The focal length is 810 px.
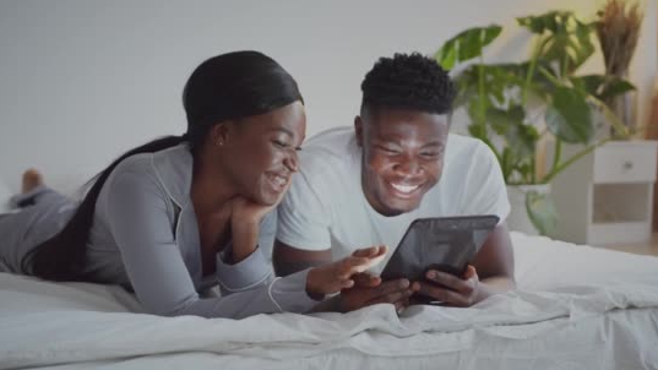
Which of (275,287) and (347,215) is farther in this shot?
(347,215)

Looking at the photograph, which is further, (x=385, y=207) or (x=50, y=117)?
(x=50, y=117)

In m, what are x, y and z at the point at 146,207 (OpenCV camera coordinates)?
(-0.30, 0.04, 1.33)

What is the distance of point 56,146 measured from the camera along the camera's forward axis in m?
2.97

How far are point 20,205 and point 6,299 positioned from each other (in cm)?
122

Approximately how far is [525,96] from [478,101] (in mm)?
232

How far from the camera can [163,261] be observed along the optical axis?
50.9 inches

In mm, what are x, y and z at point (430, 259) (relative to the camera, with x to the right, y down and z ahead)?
(170, 124, 1343)

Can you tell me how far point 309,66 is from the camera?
337 cm

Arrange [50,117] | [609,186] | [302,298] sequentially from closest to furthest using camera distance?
1. [302,298]
2. [50,117]
3. [609,186]

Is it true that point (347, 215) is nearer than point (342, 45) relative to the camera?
Yes

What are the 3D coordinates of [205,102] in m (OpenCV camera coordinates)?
(-0.22, -0.15, 1.44)

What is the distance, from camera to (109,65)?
119 inches

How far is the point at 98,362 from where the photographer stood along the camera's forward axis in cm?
110

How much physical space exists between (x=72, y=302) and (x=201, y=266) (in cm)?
25

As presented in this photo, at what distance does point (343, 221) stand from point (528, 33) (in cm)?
283

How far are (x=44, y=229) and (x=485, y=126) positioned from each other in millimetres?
2412

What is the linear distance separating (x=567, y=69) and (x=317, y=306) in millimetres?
3054

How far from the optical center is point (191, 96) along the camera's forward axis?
57.7 inches

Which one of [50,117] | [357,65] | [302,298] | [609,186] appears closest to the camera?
[302,298]

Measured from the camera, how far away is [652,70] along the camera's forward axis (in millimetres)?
4431

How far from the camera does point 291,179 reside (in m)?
1.44

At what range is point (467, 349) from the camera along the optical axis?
124cm
